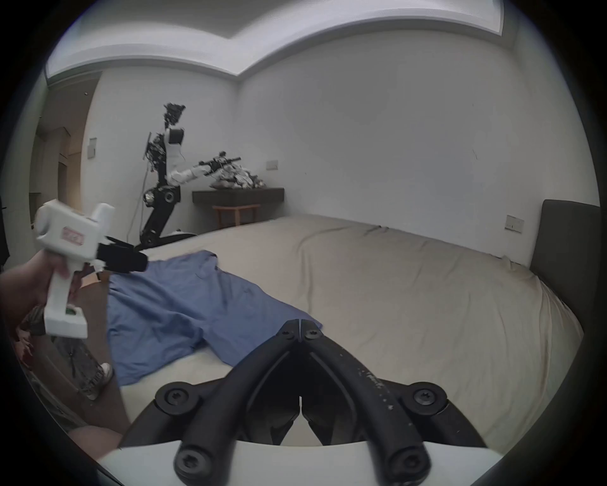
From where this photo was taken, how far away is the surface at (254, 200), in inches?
57.9 in
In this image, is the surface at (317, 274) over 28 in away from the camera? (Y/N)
N
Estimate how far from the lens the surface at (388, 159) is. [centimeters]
110.6 cm
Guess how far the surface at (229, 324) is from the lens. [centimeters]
33.0 cm
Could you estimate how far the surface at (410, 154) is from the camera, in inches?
39.3 in
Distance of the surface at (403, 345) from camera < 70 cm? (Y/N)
Y
